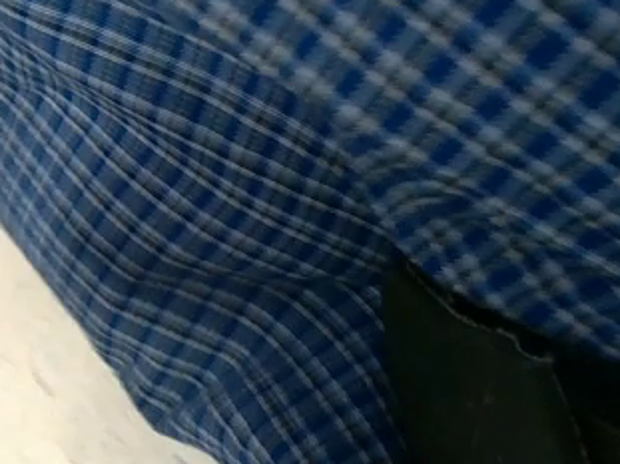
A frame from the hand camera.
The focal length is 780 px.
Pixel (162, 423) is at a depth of 16.8 centimetres.
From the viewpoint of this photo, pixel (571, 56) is 9.9 centimetres away.
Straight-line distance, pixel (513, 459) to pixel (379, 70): 5.3 centimetres.
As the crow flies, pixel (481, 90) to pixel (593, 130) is 1.5 centimetres.
